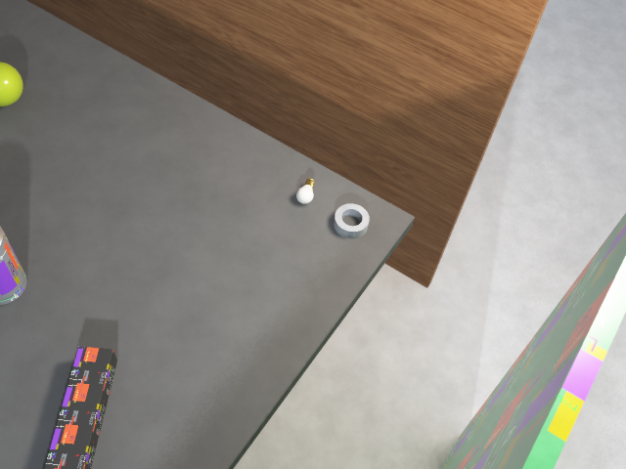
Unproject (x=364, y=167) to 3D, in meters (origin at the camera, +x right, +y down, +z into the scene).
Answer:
(0.117, -0.152, 1.586)

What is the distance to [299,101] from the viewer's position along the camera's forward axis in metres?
1.555

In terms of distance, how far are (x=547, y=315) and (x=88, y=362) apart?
4.041ft

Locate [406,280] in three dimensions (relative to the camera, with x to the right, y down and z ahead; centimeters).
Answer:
(23.8, 11.8, 178.2)

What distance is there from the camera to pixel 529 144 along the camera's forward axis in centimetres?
208.5

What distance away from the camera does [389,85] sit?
1.365 m

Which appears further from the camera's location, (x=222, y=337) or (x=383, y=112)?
(x=383, y=112)

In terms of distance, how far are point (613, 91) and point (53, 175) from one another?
1825mm

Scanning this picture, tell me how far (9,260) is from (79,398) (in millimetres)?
208

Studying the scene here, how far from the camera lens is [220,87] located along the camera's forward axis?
1.692m

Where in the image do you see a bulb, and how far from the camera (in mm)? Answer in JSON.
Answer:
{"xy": [305, 191], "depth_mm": 1082}

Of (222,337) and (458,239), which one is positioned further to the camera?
(458,239)

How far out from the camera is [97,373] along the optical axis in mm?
880

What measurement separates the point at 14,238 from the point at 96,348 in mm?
248

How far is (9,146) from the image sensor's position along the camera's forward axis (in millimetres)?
1125

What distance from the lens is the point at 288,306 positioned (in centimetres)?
99.6

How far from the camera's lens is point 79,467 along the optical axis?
814mm
